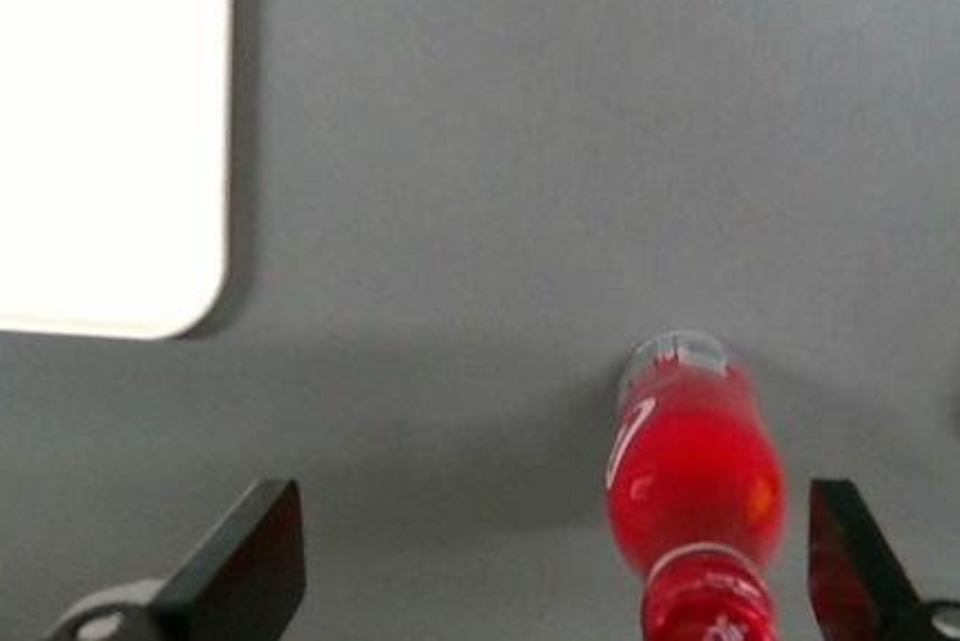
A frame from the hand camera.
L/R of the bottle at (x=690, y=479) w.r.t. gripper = Right
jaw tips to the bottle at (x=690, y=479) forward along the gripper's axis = 7.4 cm
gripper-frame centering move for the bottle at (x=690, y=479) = Right 3.4 cm; down 3.1 cm
